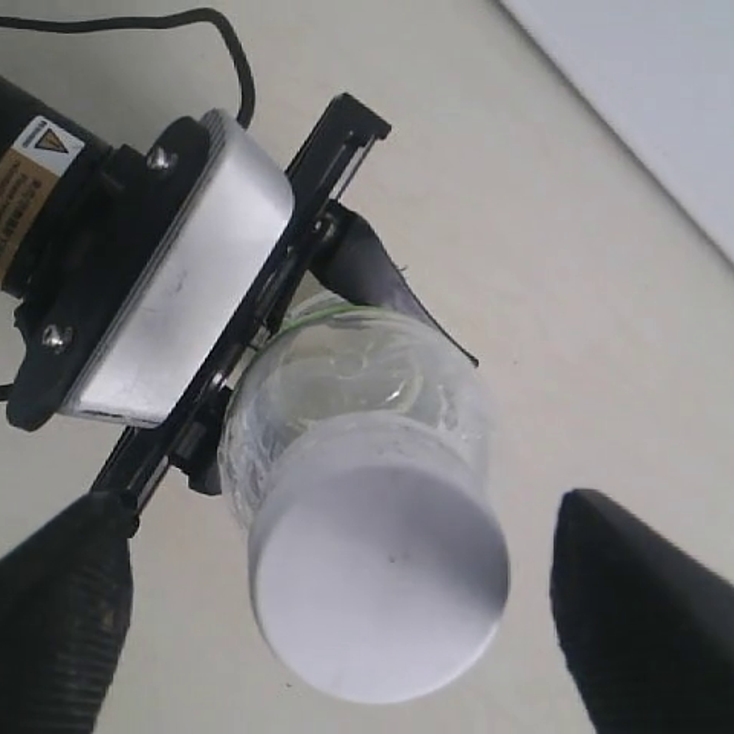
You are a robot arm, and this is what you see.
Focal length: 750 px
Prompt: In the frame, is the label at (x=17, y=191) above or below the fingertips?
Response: Above

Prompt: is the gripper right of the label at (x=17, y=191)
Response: Yes

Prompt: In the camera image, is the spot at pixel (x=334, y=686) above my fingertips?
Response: No

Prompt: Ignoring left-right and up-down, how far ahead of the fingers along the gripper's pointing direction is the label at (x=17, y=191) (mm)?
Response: ~109 millimeters

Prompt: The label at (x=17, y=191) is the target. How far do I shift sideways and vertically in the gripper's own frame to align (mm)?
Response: 88 millimeters left, 38 millimeters up

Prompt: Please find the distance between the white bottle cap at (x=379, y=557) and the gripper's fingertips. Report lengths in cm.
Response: ~0.9 centimeters

